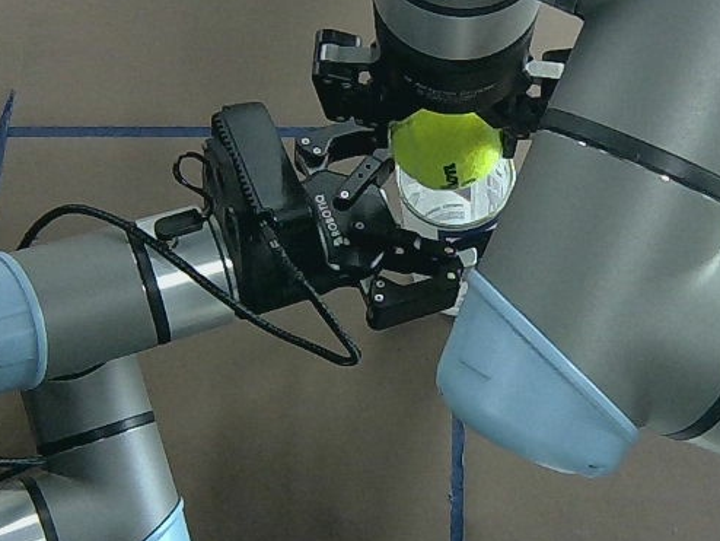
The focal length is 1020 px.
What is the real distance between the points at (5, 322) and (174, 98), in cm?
40.3
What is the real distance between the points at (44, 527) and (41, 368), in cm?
11.9
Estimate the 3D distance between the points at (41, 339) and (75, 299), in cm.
2.7
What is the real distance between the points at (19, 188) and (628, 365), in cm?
70.4
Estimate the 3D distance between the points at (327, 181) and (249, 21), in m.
0.349
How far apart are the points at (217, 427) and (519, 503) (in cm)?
24.4
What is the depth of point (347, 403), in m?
0.814
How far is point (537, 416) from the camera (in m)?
0.330
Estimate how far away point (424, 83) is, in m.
0.467
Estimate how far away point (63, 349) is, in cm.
56.0
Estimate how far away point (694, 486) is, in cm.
79.1
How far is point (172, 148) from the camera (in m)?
0.883
